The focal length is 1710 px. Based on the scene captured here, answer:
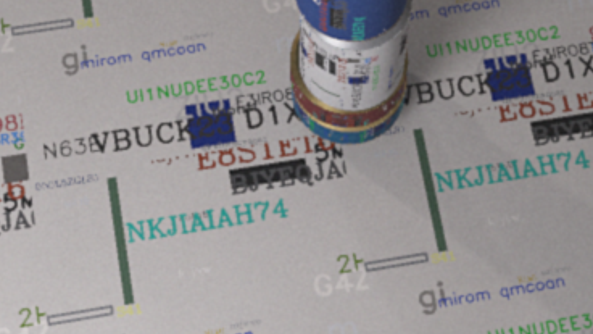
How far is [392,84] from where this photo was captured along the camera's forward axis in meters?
1.189

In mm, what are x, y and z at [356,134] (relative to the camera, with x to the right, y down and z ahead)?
(44, -24, 1249)

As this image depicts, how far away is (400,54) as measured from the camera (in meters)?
1.152

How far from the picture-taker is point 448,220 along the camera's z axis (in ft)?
4.101

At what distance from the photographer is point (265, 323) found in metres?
1.223

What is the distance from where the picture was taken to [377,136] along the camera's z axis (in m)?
1.266

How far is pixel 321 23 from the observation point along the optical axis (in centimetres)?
108.6

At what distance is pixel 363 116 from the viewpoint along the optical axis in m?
1.217

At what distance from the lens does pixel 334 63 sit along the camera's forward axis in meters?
1.132

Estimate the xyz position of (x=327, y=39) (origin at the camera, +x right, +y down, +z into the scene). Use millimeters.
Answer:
(20, -83, 1107)

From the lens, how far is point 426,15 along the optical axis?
1309mm
